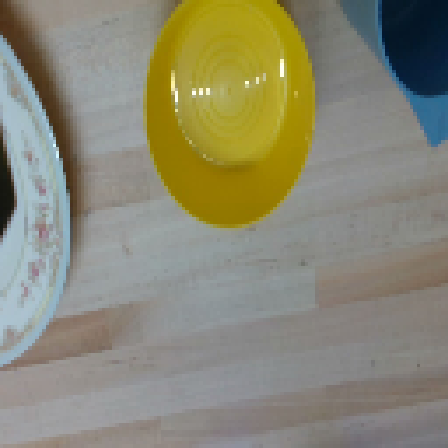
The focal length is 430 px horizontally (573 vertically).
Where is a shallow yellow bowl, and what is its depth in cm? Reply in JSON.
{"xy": [232, 106], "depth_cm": 33.0}
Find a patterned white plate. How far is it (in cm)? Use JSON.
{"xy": [36, 246], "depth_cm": 36.7}
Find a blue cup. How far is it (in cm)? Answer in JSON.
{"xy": [425, 29], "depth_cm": 28.8}
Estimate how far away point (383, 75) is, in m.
0.324
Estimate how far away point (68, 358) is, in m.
0.422
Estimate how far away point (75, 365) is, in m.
0.425
